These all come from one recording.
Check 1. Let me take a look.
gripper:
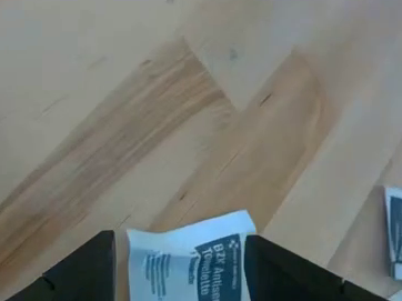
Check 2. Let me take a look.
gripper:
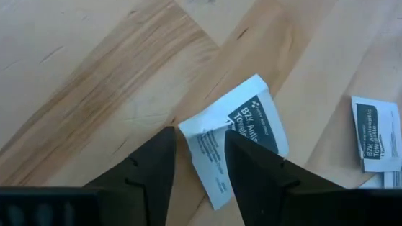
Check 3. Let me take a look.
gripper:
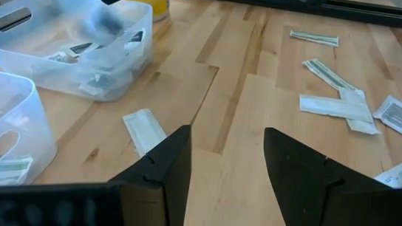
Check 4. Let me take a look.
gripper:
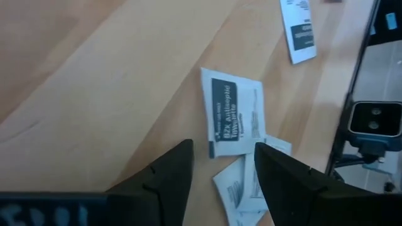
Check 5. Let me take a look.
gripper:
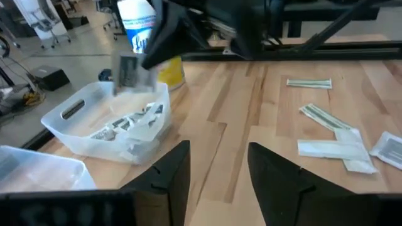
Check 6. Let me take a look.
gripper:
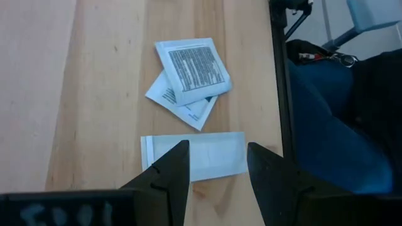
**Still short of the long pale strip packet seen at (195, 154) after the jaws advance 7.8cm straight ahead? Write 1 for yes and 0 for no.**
0

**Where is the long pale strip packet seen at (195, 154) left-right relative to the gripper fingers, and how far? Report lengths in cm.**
left by 1.6cm

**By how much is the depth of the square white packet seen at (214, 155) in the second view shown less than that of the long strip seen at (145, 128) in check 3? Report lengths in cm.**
16.1cm

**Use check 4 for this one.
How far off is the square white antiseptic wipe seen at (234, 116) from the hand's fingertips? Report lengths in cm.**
2.6cm

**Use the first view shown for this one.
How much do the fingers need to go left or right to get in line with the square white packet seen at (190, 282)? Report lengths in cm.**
right by 0.5cm

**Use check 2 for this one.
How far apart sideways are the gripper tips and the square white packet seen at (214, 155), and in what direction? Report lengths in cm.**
right by 0.9cm

